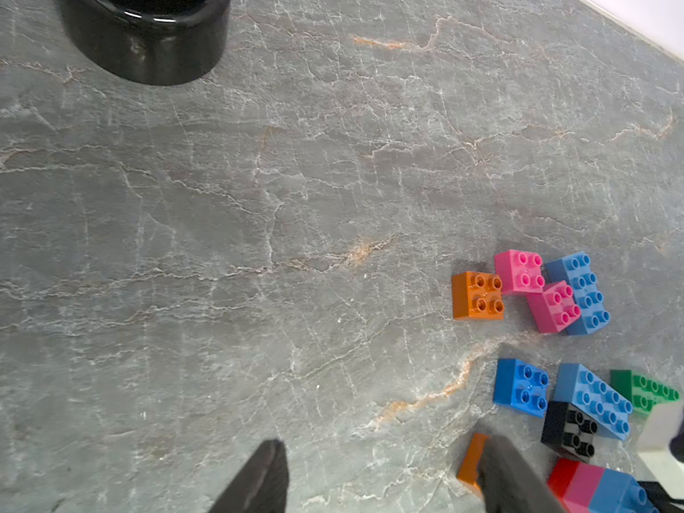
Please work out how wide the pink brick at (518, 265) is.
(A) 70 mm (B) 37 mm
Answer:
(B) 37 mm
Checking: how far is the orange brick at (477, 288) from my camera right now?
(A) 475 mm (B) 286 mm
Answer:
(B) 286 mm
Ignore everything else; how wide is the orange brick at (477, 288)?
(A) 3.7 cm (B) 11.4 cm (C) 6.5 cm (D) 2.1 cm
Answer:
(A) 3.7 cm
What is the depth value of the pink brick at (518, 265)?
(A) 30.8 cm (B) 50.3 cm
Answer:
(A) 30.8 cm
